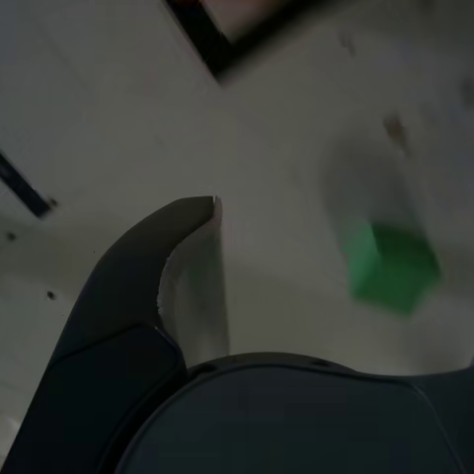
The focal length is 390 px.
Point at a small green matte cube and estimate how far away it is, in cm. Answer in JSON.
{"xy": [393, 264], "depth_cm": 22.4}
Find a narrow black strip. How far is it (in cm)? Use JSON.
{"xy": [11, 180], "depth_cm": 30.4}
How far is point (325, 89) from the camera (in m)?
0.22
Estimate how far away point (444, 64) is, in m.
0.20
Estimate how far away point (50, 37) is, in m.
0.24
